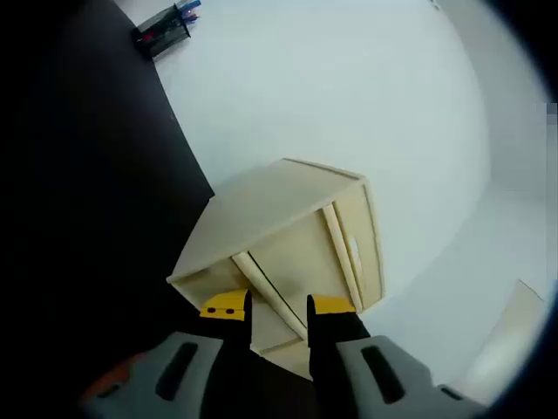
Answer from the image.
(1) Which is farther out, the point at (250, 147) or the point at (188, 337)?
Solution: The point at (250, 147)
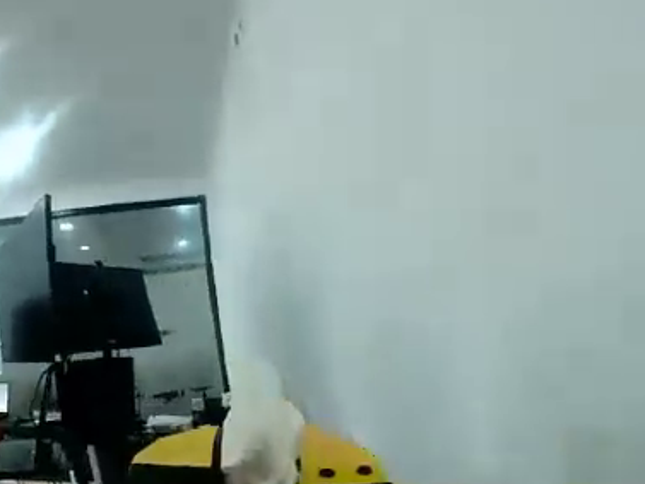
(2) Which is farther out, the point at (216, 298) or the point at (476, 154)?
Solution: The point at (216, 298)
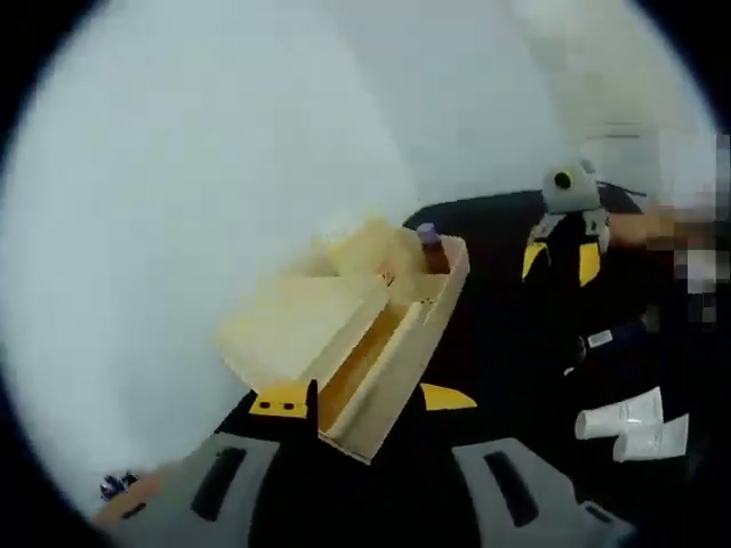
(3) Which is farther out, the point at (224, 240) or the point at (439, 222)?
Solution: The point at (439, 222)
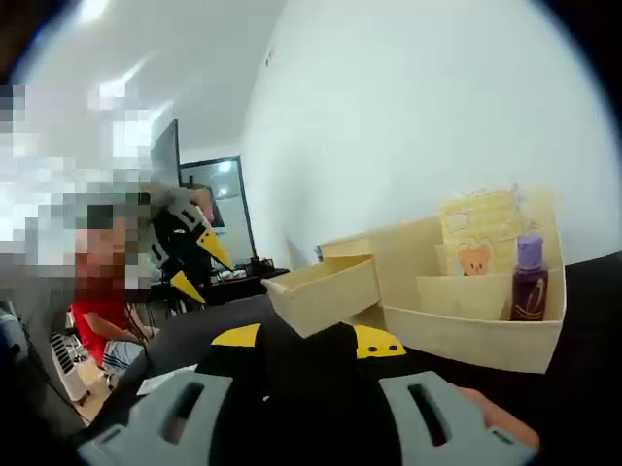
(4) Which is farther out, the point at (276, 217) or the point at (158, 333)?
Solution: The point at (276, 217)
